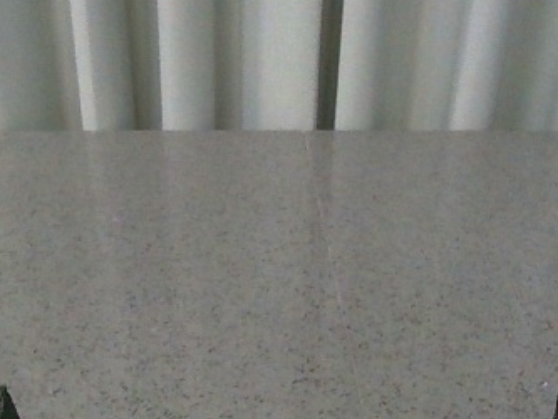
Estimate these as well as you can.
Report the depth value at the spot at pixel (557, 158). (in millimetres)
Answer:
Depth: 636 mm.
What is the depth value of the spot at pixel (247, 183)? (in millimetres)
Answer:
It's roughly 563 mm from the lens.
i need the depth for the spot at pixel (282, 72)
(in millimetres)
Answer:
I'd say 673 mm.
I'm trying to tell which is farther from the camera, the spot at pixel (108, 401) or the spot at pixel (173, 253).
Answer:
The spot at pixel (173, 253) is the farther one.
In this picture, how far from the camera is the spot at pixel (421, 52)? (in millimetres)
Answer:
687 mm from the camera.
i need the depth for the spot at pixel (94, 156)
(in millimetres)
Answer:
I'd say 608 mm.
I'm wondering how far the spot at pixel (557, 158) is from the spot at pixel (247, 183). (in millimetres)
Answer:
289 mm
